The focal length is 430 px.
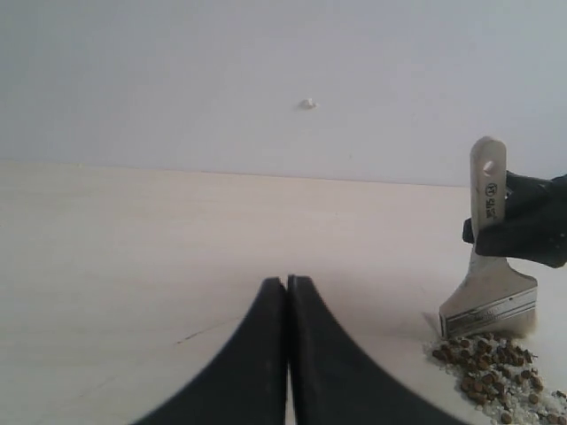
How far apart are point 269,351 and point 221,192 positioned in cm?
59.0

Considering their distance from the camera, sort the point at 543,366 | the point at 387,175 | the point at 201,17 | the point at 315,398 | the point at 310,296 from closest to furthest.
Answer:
1. the point at 315,398
2. the point at 310,296
3. the point at 543,366
4. the point at 201,17
5. the point at 387,175

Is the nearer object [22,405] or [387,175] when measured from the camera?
[22,405]

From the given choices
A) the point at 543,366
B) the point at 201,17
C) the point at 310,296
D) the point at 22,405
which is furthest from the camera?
the point at 201,17

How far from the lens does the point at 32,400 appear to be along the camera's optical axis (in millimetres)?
318

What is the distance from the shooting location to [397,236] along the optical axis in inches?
23.63

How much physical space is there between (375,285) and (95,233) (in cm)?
33.2

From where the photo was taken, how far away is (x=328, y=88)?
0.687 m

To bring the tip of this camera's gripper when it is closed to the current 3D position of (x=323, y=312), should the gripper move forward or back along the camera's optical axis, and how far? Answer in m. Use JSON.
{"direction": "back", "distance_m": 0.025}

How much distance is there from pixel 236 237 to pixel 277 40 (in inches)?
11.79

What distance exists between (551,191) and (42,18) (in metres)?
0.622

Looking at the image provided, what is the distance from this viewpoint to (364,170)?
0.764 metres

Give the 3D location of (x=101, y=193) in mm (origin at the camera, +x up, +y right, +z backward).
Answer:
(-1, -252, -613)

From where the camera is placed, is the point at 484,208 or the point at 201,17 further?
the point at 201,17

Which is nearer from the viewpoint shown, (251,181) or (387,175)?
(251,181)

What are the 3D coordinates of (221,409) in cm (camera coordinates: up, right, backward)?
(-3.0, -0.9, -6.2)

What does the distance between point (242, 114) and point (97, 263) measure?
324mm

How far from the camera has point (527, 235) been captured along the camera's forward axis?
0.327 m

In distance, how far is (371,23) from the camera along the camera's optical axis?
0.648 meters

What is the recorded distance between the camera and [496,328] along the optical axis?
42.5cm

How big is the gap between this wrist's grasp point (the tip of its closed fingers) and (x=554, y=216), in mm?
277

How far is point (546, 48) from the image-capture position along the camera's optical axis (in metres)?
0.701

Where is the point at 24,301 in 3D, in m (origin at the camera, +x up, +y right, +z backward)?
(-0.100, -0.238, -0.407)

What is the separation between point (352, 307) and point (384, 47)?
411mm

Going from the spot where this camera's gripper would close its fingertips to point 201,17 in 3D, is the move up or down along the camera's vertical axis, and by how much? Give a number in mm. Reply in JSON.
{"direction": "up", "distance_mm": 277}

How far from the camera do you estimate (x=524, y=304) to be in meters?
0.406

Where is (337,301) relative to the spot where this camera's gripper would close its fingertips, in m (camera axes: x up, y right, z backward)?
(-0.082, 0.057, -0.338)
